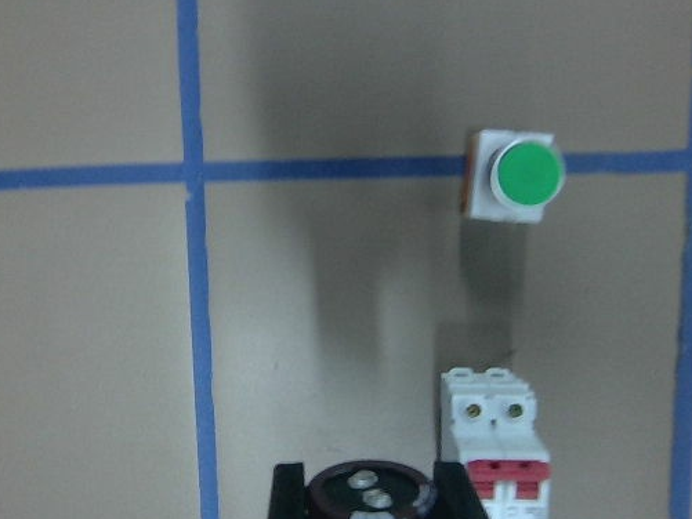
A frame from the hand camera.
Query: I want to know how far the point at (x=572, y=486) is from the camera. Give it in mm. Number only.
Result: 314
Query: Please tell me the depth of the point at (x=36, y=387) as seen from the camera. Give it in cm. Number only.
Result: 31.1
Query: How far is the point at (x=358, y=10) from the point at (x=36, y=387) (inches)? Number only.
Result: 9.4
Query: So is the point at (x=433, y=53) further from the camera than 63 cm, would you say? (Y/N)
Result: N.
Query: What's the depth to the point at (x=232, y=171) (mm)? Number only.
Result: 299
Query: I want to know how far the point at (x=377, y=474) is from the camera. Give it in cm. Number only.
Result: 15.7
